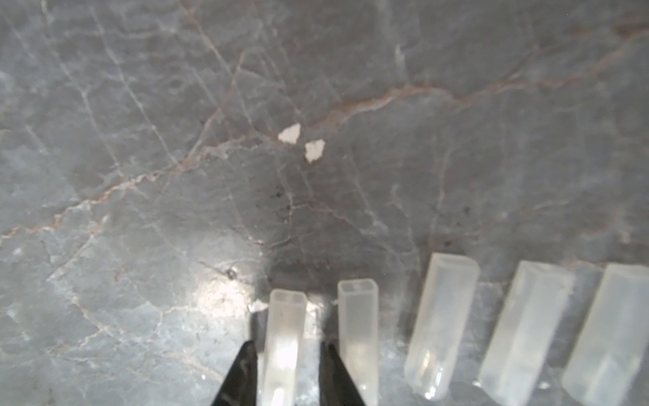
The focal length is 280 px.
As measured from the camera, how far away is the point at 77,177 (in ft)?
0.242

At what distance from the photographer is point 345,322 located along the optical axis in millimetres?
94

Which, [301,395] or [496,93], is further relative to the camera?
[301,395]

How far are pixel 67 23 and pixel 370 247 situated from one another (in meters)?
0.096

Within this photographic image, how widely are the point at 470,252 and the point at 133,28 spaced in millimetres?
105

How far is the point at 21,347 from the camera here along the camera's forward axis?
3.77 inches

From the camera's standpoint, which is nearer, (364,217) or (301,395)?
(364,217)

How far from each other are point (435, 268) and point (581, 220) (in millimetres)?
39

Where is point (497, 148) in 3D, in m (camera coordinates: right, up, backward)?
(0.043, 0.013, -0.076)

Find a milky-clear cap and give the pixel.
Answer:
(283, 323)

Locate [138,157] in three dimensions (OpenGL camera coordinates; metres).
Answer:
(-0.052, 0.012, -0.073)

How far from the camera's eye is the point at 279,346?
91 millimetres

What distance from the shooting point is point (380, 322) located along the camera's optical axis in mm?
95

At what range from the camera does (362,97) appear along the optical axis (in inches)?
2.77

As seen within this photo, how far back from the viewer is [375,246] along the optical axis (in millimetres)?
85

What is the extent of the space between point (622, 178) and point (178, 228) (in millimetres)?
120

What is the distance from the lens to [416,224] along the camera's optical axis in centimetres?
8.3
